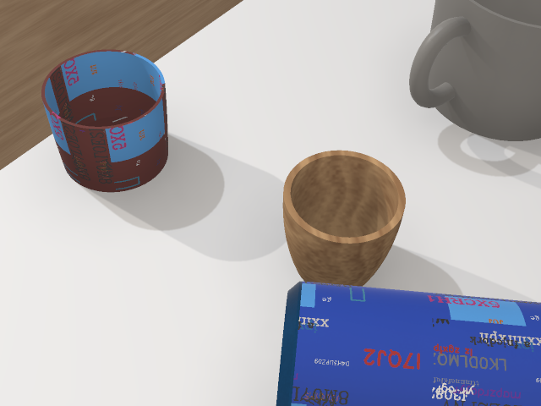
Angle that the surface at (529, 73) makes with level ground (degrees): 87
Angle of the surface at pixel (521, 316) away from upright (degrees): 68
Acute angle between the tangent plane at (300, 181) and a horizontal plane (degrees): 88
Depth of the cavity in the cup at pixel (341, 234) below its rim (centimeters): 4.4
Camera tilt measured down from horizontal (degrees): 50
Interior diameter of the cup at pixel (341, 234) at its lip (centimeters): 4.6
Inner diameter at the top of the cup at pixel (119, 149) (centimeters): 5.3
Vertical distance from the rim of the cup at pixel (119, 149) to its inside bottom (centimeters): 4.2
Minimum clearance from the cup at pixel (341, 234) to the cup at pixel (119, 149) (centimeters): 7.4
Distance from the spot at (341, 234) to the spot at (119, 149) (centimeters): 11.1
